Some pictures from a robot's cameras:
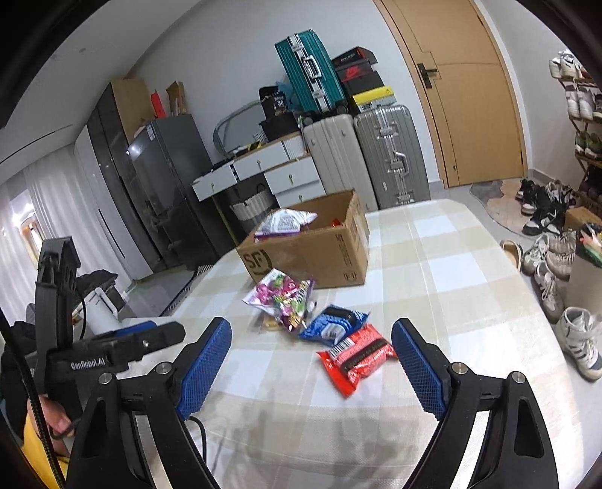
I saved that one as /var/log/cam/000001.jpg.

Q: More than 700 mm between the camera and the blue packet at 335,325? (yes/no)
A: no
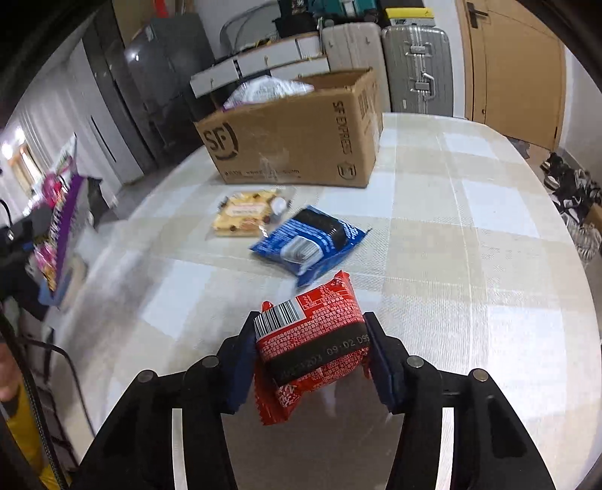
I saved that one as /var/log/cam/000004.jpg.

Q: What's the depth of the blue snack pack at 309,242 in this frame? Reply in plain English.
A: Relative to the camera, the blue snack pack at 309,242 sits at a depth of 171 mm.
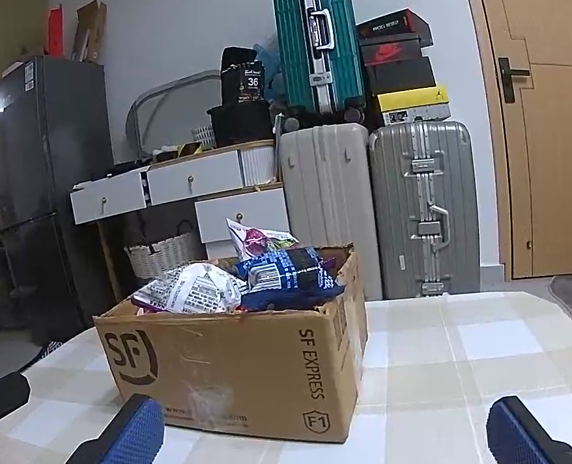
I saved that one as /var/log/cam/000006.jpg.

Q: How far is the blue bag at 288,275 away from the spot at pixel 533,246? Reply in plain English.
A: The blue bag at 288,275 and the spot at pixel 533,246 are 2228 mm apart.
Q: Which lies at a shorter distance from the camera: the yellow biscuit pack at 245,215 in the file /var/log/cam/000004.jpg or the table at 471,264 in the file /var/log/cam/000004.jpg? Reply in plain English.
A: Measured from the camera, the closer of the yellow biscuit pack at 245,215 in the file /var/log/cam/000004.jpg and the table at 471,264 in the file /var/log/cam/000004.jpg is the table.
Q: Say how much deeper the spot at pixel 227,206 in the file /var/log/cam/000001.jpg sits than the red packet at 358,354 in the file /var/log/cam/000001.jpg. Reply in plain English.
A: The additional distance from the camera to the spot at pixel 227,206 in the file /var/log/cam/000001.jpg, beyond the red packet at 358,354 in the file /var/log/cam/000001.jpg, is 1874 mm.
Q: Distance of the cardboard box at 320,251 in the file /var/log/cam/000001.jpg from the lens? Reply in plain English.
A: The cardboard box at 320,251 in the file /var/log/cam/000001.jpg is at a depth of 373 mm.
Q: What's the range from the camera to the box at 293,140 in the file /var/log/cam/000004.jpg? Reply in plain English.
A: The range from the camera to the box at 293,140 in the file /var/log/cam/000004.jpg is 226 mm.
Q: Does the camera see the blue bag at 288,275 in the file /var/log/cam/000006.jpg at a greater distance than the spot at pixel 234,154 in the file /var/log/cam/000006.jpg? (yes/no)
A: no
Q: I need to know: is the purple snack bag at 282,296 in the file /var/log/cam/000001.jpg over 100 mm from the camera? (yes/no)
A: yes
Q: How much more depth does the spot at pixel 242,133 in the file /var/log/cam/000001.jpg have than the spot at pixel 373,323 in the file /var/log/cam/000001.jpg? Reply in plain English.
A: The distance from the camera to the spot at pixel 242,133 in the file /var/log/cam/000001.jpg exceeds that to the spot at pixel 373,323 in the file /var/log/cam/000001.jpg by 1706 mm.
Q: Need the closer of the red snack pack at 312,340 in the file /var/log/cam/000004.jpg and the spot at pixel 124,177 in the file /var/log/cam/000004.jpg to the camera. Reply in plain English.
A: Between the red snack pack at 312,340 in the file /var/log/cam/000004.jpg and the spot at pixel 124,177 in the file /var/log/cam/000004.jpg, the one that comes first in depth is the red snack pack at 312,340 in the file /var/log/cam/000004.jpg.
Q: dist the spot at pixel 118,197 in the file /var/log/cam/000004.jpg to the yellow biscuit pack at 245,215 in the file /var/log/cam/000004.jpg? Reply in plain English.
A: The spot at pixel 118,197 in the file /var/log/cam/000004.jpg and the yellow biscuit pack at 245,215 in the file /var/log/cam/000004.jpg sit about 3955 mm from each other.
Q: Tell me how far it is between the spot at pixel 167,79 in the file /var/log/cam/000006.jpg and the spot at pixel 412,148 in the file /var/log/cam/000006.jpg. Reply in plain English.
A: Going straight from the spot at pixel 167,79 in the file /var/log/cam/000006.jpg to the spot at pixel 412,148 in the file /var/log/cam/000006.jpg covers 1553 mm.
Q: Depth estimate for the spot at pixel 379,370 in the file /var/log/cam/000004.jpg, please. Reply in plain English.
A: The depth of the spot at pixel 379,370 in the file /var/log/cam/000004.jpg is 82 mm.
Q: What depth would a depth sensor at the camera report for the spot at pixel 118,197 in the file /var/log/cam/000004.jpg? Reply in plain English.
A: The camera depth at the spot at pixel 118,197 in the file /var/log/cam/000004.jpg is 2641 mm.
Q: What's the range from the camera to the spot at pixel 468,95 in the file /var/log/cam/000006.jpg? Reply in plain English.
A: The range from the camera to the spot at pixel 468,95 in the file /var/log/cam/000006.jpg is 1933 mm.
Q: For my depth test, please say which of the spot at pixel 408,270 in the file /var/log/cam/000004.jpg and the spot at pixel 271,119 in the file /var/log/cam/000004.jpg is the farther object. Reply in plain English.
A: Of the two, the spot at pixel 408,270 in the file /var/log/cam/000004.jpg and the spot at pixel 271,119 in the file /var/log/cam/000004.jpg, the farther is the spot at pixel 271,119 in the file /var/log/cam/000004.jpg.
